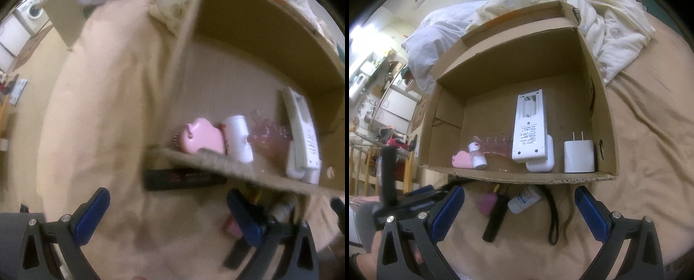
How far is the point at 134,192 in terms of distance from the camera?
0.408 ft

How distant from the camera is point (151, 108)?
0.469ft

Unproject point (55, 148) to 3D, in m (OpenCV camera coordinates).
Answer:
(-0.143, 0.008, 0.125)

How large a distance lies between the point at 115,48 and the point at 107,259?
27.7cm

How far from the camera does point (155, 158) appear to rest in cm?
13.3

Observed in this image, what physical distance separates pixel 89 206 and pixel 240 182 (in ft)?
0.475

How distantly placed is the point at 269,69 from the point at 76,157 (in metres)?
0.293

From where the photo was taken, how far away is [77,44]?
0.163 metres

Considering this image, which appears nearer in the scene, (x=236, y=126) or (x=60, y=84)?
(x=236, y=126)

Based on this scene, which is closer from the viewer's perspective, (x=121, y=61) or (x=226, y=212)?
(x=226, y=212)

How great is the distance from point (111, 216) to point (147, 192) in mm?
48

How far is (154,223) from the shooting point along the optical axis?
0.119 m

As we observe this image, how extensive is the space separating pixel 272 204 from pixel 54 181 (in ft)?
0.898

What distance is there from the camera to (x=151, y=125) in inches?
5.48

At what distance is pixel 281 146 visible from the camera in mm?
140

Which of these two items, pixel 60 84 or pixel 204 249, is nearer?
pixel 204 249

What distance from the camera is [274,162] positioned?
0.462 ft

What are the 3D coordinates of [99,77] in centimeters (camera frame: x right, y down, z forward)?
(-9.3, -8.1, 14.8)

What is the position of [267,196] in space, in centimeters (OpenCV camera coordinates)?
(12.1, 6.8, 13.5)

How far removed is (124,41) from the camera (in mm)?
163

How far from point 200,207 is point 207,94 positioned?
0.121 metres
